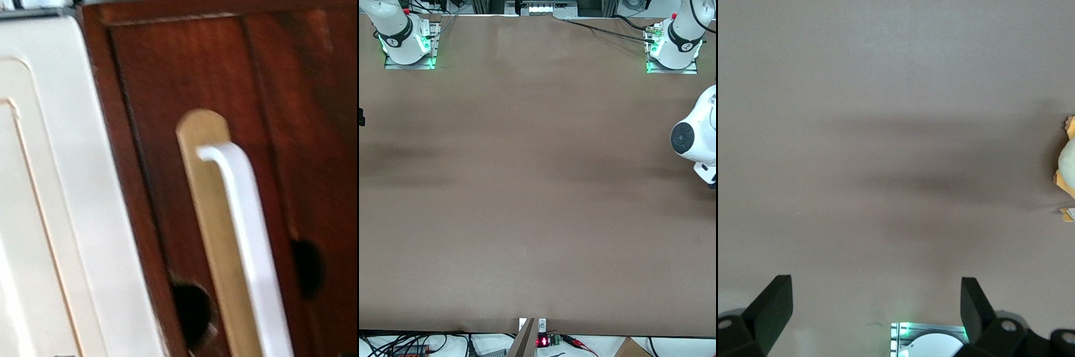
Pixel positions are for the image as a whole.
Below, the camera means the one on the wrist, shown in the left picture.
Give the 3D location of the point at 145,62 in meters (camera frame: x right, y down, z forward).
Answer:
(-0.017, -0.061, 0.251)

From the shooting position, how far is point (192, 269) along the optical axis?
0.852 ft

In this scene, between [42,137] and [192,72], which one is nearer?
[42,137]

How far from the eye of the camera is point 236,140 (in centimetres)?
26.9

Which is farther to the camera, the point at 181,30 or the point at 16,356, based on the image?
the point at 181,30

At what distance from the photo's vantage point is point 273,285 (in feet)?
0.794

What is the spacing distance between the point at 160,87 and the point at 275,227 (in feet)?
0.354

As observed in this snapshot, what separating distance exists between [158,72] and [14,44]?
0.070 m

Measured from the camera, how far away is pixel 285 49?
0.281m

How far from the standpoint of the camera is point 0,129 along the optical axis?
8.95 inches

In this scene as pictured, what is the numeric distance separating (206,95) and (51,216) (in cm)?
10.5

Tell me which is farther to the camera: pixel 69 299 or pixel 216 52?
pixel 216 52

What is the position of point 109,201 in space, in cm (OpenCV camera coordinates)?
(-3.5, 1.2, 24.5)

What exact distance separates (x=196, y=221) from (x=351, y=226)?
11.3cm

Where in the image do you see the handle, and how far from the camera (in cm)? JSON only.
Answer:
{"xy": [259, 294], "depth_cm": 23.9}

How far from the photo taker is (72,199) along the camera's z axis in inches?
9.40

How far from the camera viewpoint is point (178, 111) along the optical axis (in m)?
0.257

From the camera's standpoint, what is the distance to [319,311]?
0.290 metres
